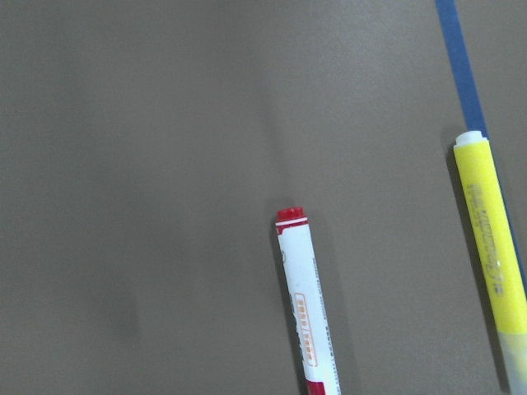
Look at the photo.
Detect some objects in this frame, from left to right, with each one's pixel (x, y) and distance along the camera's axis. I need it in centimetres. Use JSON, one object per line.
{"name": "white red marker", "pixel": [300, 266], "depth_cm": 16.7}
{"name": "yellow marker", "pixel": [473, 155], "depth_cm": 17.1}

